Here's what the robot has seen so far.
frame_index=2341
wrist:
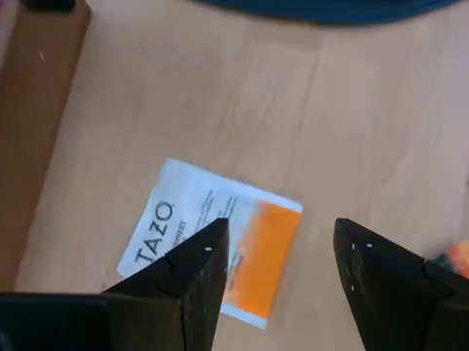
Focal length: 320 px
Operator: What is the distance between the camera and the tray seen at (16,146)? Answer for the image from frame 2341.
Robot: 15.9 centimeters
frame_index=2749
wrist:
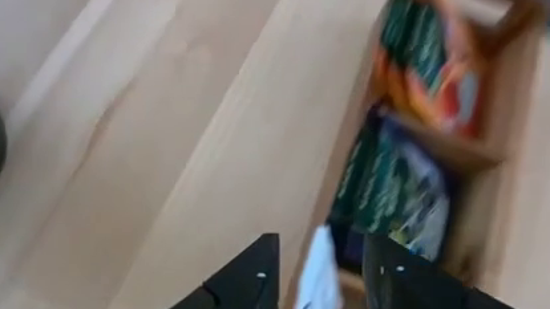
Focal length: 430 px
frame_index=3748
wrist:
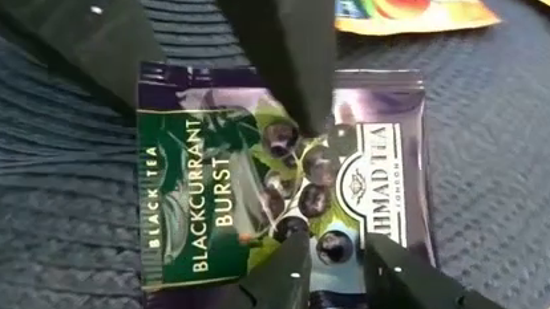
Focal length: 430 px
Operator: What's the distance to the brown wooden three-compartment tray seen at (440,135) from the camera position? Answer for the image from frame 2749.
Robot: 19.9 centimeters
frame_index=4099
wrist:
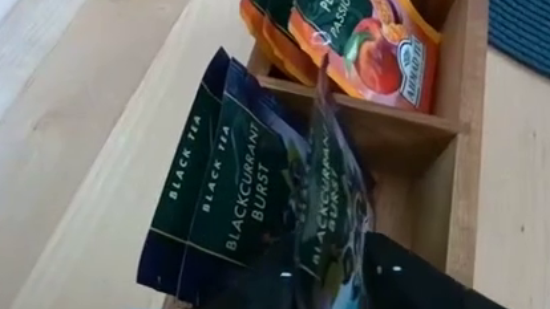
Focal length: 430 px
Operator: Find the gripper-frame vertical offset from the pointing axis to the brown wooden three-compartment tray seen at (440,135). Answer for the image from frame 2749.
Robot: 0.6 centimeters up
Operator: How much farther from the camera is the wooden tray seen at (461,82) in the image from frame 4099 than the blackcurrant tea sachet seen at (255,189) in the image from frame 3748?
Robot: 4.3 centimeters
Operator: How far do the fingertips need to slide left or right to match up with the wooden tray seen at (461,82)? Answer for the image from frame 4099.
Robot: 4.9 centimeters right
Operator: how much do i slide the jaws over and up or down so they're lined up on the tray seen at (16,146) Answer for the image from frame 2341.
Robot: 12.6 centimeters left and 1.6 centimeters up
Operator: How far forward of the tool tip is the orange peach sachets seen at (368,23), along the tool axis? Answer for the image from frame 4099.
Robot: 6.6 centimeters
